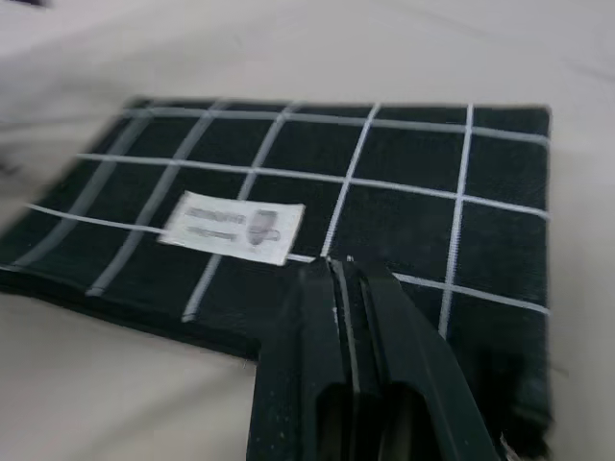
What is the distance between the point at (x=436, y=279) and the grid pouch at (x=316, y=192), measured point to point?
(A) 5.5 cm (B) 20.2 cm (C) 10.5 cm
A

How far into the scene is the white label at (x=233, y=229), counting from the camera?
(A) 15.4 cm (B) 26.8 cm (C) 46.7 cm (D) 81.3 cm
A

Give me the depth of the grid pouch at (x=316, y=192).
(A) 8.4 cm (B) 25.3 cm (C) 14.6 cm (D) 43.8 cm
C

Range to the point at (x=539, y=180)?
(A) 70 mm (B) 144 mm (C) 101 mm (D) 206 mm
B

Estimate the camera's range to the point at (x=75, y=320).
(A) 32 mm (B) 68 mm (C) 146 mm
C

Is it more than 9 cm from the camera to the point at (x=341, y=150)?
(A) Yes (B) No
A

